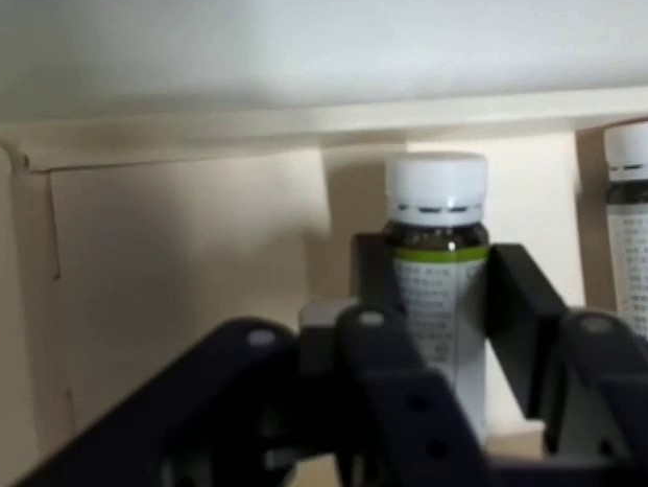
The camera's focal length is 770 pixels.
the spot at pixel (x=557, y=338) distance to camera: 12.9cm
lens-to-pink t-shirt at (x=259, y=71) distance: Not in the image
dist the small bottle at (x=441, y=298) to the spot at pixel (x=400, y=62): 7.2cm
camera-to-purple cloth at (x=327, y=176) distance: No purple cloth visible
depth to the spot at pixel (x=293, y=148): 19.5cm
